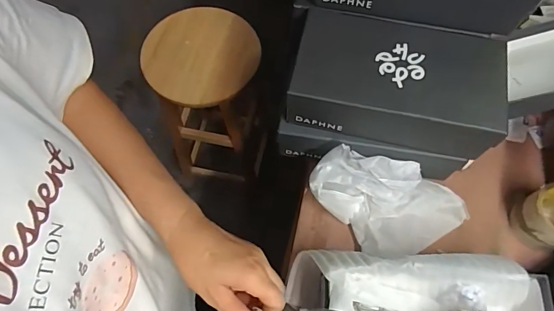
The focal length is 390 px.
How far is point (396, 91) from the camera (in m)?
0.55
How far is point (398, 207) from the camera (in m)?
0.55
